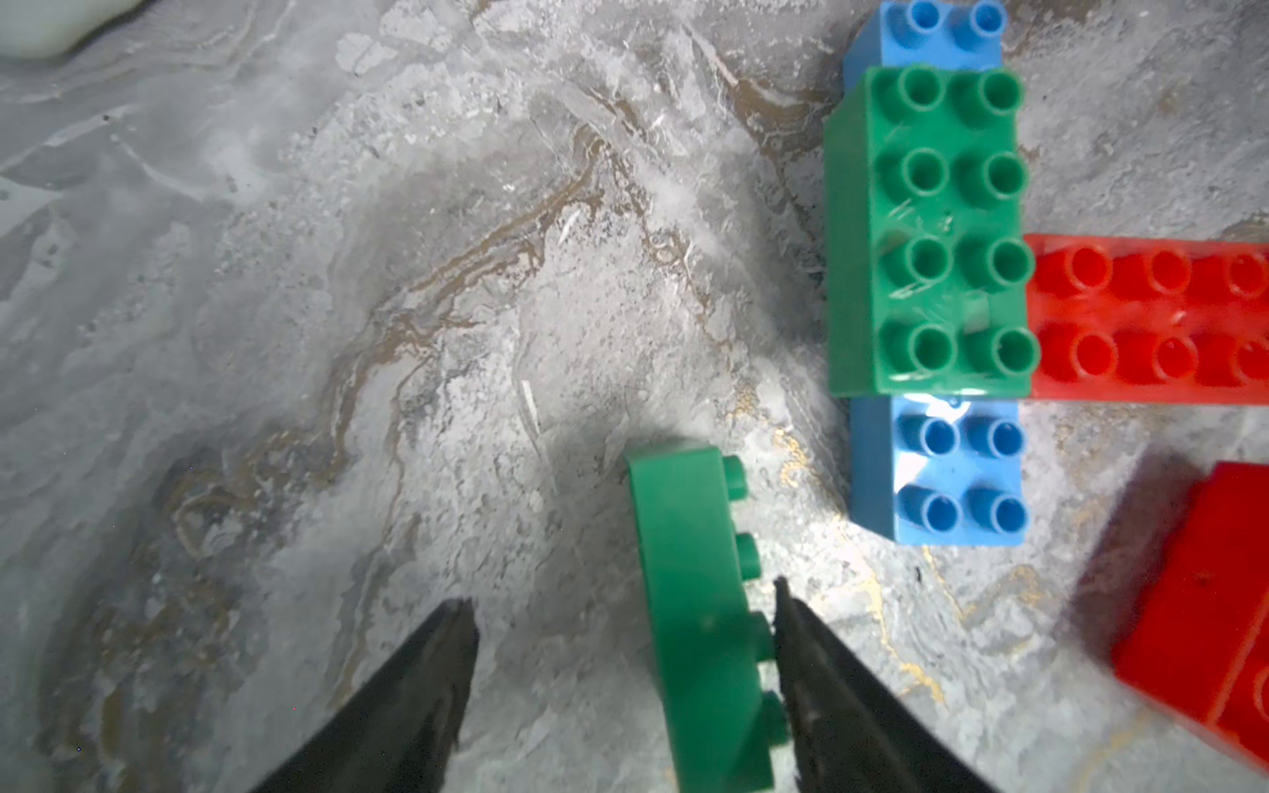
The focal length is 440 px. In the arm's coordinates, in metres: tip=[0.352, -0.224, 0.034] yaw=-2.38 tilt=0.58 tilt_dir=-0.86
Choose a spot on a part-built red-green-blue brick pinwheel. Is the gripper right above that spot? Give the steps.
Part-built red-green-blue brick pinwheel: at (921, 226)
Where the gripper would land: (622, 587)
Error right in the picture ≈ 0.065 m
Error up in the picture ≈ 0.079 m
Picture right, in the arm's axes = (cos(yaw), sin(yaw)) = (cos(-2.38), sin(-2.38)) = (-0.724, -0.690)
Picture up, in the arm's axes = (-sin(yaw), cos(yaw)) = (0.690, -0.724)
Move = error right × picture right + error up × picture up = 0.065 × (-0.724, -0.690) + 0.079 × (0.690, -0.724) = (0.007, -0.102) m
New position = tip + move = (0.352, -0.224) + (0.007, -0.102) = (0.359, -0.326) m
Distance to move = √(0.007² + (-0.102)²) = 0.102 m
Lined up (within 0.02 m)? 0.102 ≥ 0.02, so no
